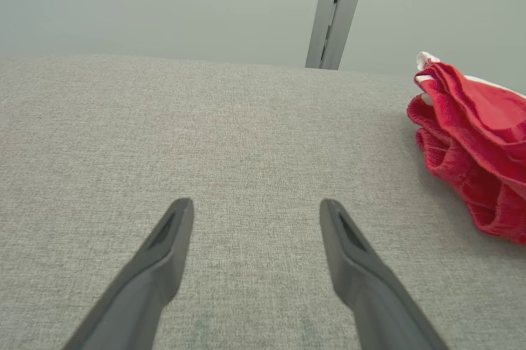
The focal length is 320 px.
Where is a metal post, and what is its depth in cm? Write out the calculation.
Location: (334, 14)
Edges: (314, 14), (351, 21)
Size in the image = sqrt((351 - 314)^2 + (21 - 14)^2) = 38 px
True size: about 7.6 cm
Distance from the camera = focal length * true size / size in the image = 320 * 7.6 / 38 = 64.0 cm
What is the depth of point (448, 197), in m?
0.21
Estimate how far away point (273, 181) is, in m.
0.21
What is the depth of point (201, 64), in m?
0.36
